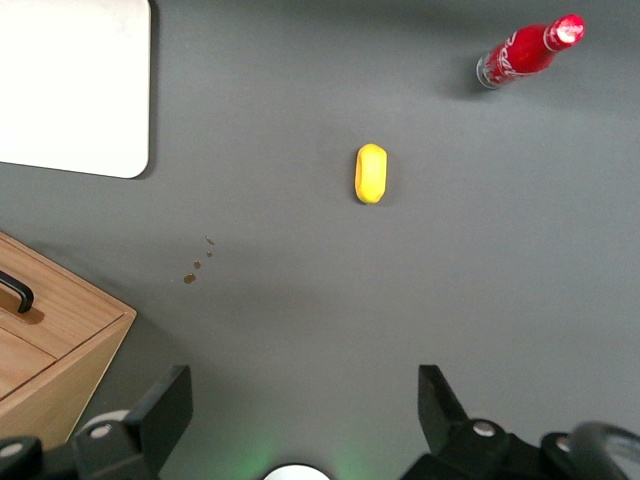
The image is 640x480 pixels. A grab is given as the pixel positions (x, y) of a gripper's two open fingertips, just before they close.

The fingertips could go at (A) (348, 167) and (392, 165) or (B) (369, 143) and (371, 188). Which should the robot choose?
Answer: A

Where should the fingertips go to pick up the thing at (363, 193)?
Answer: [[348, 173], [391, 174]]

